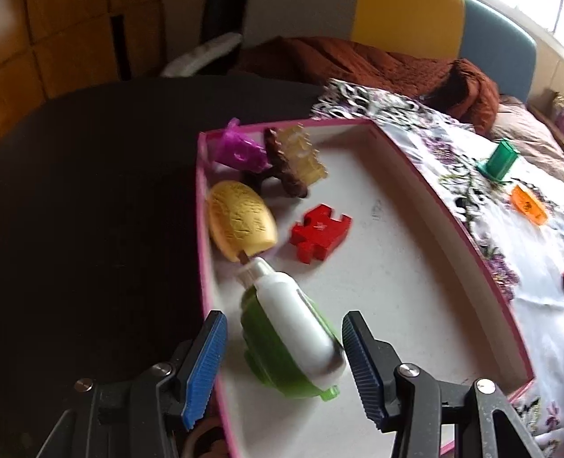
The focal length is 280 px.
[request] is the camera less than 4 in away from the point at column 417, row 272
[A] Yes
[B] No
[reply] B
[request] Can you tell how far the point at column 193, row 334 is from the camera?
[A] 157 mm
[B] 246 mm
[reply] A
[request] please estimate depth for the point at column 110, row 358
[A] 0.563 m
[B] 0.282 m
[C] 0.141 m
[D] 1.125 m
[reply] C
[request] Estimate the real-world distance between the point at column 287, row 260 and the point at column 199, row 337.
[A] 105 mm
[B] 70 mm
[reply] A
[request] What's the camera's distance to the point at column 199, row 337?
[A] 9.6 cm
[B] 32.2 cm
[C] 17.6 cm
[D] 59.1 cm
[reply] A
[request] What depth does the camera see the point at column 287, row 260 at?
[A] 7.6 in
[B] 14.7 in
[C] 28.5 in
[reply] A
